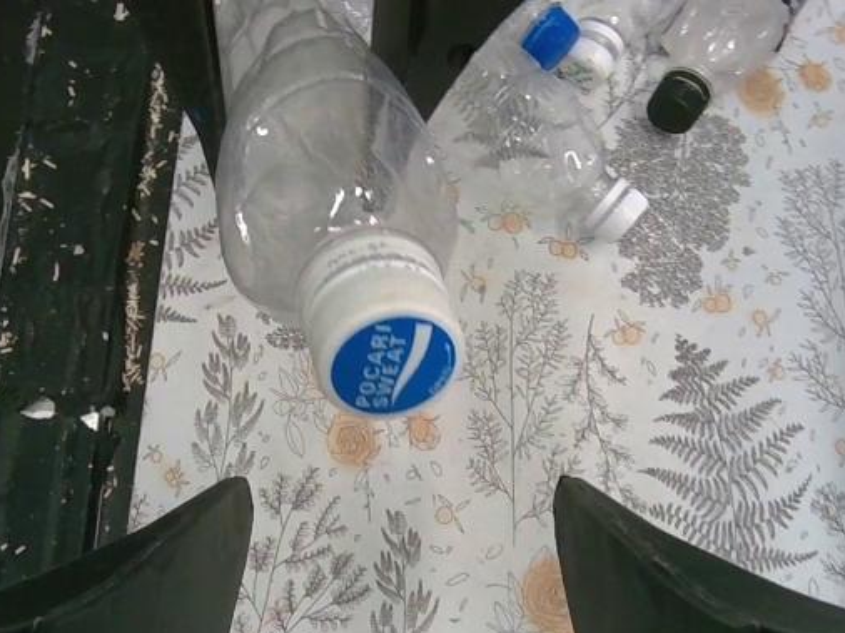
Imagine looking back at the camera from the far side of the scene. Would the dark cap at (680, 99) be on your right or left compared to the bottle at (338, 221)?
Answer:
Left.
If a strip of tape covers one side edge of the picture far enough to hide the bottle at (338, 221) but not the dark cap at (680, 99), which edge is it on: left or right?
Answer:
Left.
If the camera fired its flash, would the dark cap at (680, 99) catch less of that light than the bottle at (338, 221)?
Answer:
Yes.
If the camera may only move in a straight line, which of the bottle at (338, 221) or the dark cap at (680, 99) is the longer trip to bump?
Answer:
The dark cap.
